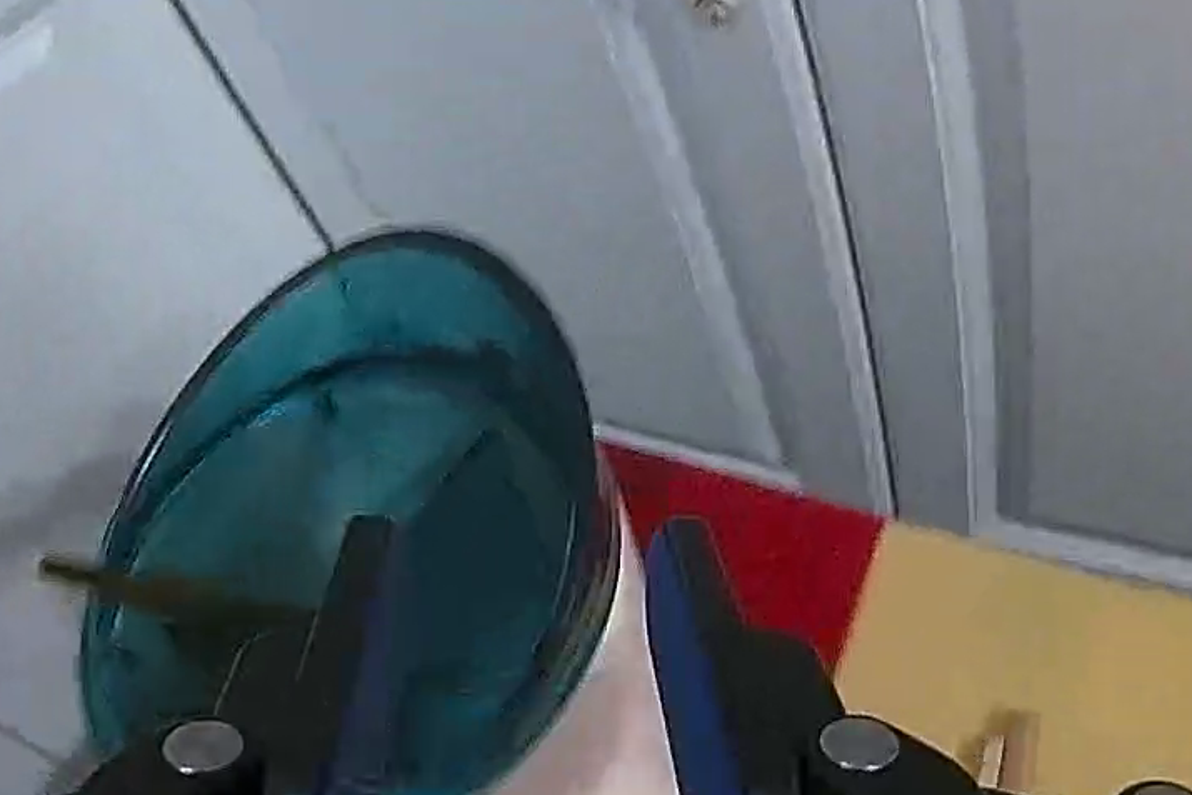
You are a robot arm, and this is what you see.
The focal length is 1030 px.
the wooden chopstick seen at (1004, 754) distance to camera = 0.215 m
